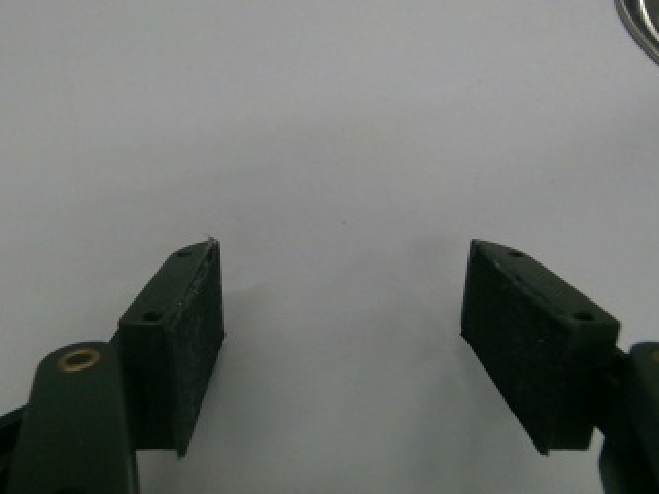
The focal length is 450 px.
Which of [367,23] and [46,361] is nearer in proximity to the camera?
[46,361]

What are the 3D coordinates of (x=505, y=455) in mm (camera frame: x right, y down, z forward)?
(42, 51, 111)

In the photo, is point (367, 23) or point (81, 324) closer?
point (81, 324)

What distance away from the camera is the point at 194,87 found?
16.2 cm

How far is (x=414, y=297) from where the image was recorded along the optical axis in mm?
130

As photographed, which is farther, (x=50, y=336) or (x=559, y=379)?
(x=50, y=336)

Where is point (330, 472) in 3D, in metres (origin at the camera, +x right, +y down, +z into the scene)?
(0.000, 0.054, 0.106)

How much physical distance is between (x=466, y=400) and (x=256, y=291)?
0.062m

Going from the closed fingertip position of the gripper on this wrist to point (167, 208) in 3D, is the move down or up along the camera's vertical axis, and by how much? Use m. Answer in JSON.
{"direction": "up", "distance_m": 0.019}

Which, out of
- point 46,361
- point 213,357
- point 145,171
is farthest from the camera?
point 145,171

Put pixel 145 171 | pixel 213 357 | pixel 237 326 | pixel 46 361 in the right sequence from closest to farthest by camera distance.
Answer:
pixel 46 361 → pixel 213 357 → pixel 237 326 → pixel 145 171

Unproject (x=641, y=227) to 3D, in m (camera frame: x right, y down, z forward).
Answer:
(0.098, -0.006, 0.147)

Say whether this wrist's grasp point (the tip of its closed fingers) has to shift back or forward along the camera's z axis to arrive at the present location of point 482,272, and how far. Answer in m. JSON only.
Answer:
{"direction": "back", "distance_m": 0.019}

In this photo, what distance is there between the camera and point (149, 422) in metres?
0.068

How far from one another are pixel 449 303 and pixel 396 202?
3.6 cm

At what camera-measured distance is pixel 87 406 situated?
5.5 centimetres

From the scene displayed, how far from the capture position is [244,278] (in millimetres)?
127

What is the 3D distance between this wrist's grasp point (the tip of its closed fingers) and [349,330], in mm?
18

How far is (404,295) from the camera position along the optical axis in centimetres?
13.0

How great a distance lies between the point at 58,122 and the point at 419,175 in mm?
125

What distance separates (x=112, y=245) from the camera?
12.8 cm

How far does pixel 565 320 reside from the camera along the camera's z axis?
0.071 metres

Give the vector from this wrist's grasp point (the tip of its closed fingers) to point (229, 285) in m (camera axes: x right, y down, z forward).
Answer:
(-0.030, 0.003, 0.012)

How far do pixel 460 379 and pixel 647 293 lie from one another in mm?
64

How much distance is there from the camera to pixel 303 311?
0.408 feet

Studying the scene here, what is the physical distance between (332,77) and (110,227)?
9.7 cm

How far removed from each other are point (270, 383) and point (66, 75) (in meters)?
0.138
